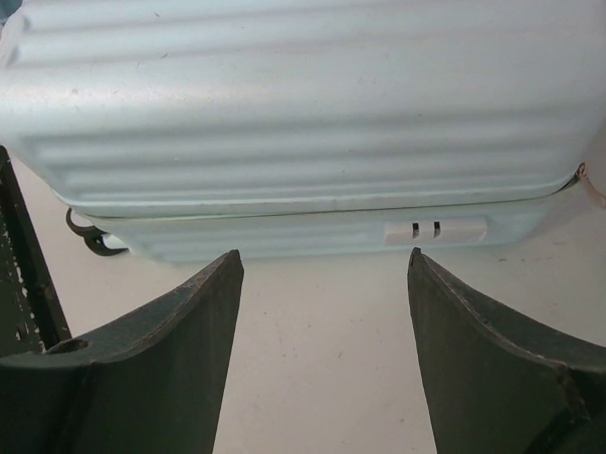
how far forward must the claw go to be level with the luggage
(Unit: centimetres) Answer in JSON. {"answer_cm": 12.1}
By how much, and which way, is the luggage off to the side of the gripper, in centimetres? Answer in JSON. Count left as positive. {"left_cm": 1.4}
